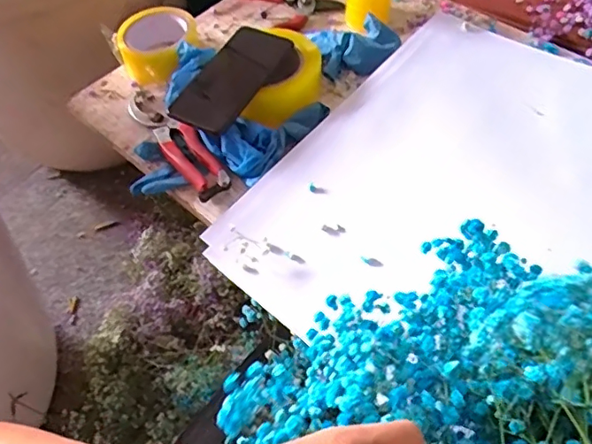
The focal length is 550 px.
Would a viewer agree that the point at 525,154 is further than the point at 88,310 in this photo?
No

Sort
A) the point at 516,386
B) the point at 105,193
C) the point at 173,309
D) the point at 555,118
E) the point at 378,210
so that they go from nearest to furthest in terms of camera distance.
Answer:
1. the point at 516,386
2. the point at 378,210
3. the point at 555,118
4. the point at 173,309
5. the point at 105,193

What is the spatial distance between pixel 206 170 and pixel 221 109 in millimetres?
73

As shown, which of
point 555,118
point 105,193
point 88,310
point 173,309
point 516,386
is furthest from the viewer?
point 105,193

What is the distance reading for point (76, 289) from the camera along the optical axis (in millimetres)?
1252

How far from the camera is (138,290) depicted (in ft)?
3.72

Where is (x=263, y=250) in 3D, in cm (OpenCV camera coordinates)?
(-3.1, 2.7, 51.0)

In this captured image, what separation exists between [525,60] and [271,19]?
1.121 feet

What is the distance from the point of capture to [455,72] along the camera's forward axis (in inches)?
25.92

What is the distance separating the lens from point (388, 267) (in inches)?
20.18

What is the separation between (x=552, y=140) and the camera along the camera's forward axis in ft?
1.98

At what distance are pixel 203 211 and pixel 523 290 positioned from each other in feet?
1.09

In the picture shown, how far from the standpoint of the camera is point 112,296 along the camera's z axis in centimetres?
120.0

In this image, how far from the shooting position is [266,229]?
0.53m

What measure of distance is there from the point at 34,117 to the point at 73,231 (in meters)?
0.30

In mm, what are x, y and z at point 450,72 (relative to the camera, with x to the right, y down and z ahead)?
(184, -178, 659)

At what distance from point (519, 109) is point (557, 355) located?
0.37 meters

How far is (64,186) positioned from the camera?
144.2 centimetres

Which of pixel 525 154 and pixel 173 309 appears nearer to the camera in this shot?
pixel 525 154

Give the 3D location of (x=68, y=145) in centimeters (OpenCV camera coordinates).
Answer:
(-60.4, -20.3, 141.8)

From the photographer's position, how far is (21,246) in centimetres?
136.8

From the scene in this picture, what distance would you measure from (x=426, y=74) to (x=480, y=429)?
0.44 meters

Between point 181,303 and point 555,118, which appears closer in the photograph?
point 555,118
